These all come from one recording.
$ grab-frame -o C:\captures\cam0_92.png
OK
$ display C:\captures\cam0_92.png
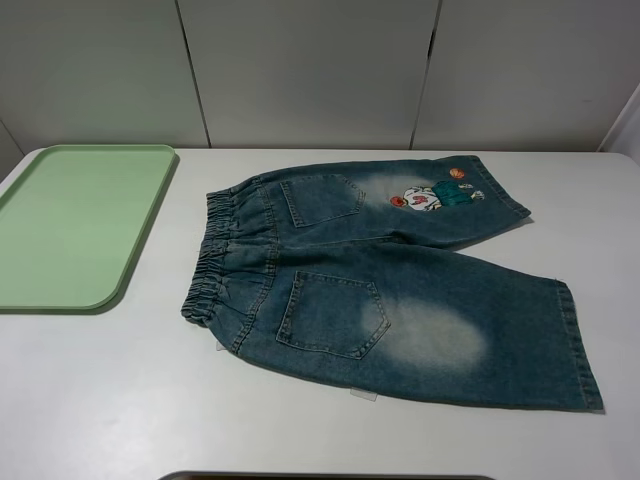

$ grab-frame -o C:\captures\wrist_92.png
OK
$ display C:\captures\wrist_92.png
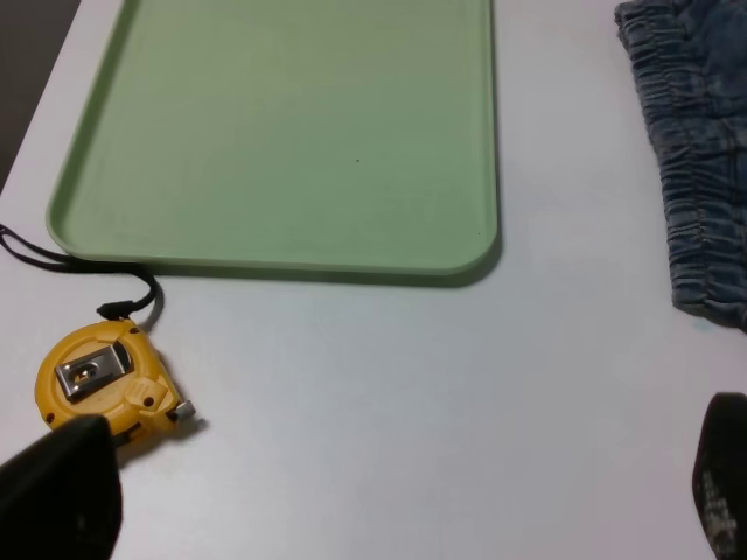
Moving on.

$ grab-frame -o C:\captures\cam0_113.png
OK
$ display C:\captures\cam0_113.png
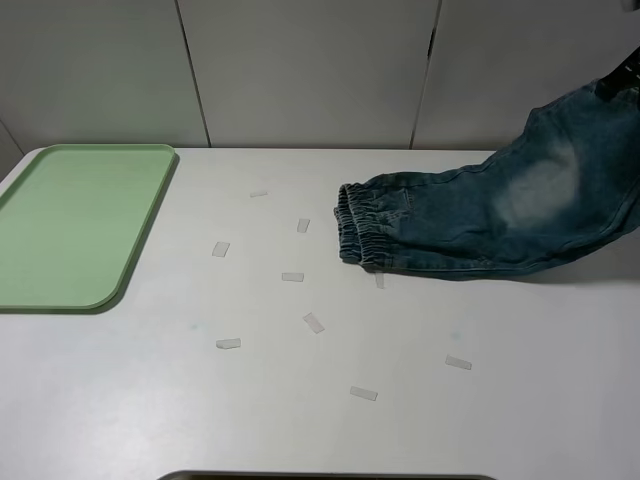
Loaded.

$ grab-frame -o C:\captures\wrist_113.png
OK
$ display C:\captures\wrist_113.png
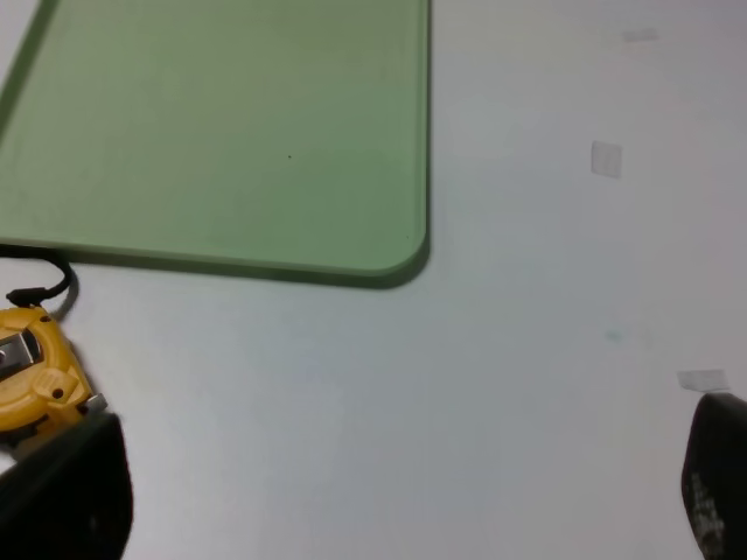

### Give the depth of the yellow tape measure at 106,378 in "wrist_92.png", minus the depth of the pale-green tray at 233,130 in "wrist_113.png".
-0.110 m.

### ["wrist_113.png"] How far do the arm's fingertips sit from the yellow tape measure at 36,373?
0.272 m.

